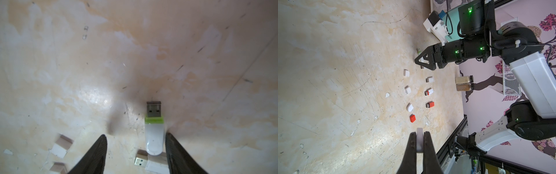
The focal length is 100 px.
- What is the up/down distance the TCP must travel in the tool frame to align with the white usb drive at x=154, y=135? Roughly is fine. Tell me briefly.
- Jog 8 mm up.
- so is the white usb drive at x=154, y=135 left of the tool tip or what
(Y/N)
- N
